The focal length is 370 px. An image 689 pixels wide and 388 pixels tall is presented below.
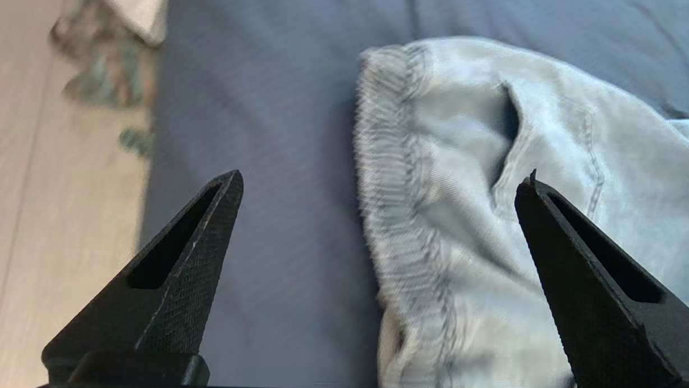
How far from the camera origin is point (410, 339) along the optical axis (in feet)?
0.721

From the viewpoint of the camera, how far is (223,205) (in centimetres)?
10.5

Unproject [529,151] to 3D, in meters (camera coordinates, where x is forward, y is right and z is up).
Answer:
(0.294, 0.151, 0.034)

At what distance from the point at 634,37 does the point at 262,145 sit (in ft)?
1.483

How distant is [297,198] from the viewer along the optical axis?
25.4 centimetres

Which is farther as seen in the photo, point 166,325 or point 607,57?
point 607,57

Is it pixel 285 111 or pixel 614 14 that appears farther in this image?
pixel 614 14

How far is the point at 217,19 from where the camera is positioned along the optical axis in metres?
0.252

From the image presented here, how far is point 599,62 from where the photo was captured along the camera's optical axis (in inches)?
15.27

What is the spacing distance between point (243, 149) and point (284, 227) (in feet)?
0.195

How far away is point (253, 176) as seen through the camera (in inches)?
9.74

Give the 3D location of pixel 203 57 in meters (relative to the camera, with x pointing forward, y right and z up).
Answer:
(0.246, -0.094, 0.092)

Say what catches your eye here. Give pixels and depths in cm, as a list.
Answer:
- gathered waistband (400, 214): 24.7 cm

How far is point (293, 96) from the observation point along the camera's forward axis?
263mm

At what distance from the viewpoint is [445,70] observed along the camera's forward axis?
271mm

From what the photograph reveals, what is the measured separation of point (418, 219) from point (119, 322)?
204mm

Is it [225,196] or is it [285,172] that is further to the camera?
[285,172]

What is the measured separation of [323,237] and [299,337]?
0.066 m
